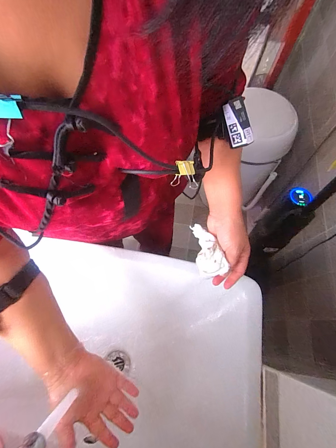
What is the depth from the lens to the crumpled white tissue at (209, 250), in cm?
41.0
